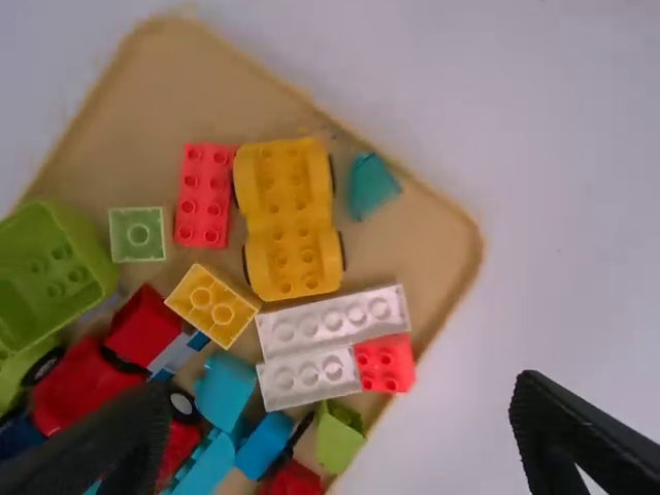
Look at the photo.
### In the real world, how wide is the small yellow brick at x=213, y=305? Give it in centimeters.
5.0 centimeters

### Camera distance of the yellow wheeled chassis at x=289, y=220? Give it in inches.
10.0 inches

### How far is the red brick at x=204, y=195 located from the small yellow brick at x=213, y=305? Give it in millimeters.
71 millimeters

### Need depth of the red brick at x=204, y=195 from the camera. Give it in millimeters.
260 millimeters

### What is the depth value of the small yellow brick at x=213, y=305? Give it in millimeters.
253 millimeters

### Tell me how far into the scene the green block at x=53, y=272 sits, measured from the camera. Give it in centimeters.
24.6 centimeters

